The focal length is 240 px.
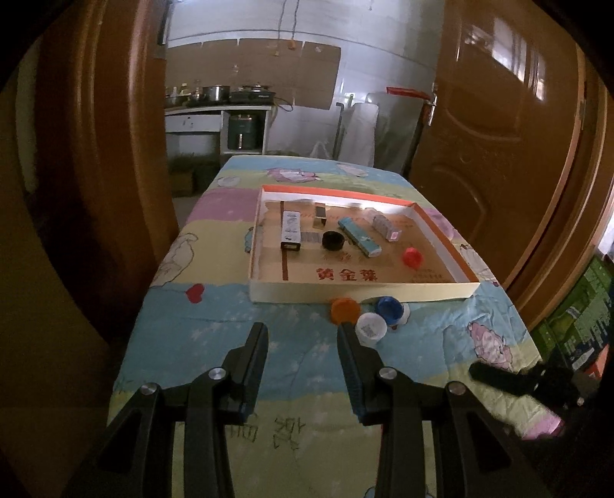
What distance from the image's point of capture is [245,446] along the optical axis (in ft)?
0.43

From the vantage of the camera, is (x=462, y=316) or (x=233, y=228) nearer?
(x=462, y=316)

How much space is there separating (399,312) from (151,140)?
1.096 feet

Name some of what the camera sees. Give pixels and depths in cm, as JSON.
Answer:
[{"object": "orange cap", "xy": [345, 309], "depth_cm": 23.1}]

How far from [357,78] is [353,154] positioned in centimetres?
98.1

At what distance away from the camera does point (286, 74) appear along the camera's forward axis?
1523 mm

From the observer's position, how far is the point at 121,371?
14.7 centimetres

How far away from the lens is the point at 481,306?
0.27 meters

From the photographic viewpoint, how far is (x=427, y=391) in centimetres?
6.8

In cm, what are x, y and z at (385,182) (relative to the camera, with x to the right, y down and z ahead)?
(22.5, -24.0, 60.0)

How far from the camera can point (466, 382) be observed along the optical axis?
0.18 m

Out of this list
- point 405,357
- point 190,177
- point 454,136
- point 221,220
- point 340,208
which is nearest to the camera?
point 405,357

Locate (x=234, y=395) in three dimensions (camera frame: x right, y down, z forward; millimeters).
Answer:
(-24, 44, 71)

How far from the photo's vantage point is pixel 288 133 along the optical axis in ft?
6.10

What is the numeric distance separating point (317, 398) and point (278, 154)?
2080mm

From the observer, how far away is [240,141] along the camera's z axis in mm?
1555

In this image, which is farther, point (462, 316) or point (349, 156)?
point (349, 156)

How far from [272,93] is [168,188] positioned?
1522 millimetres
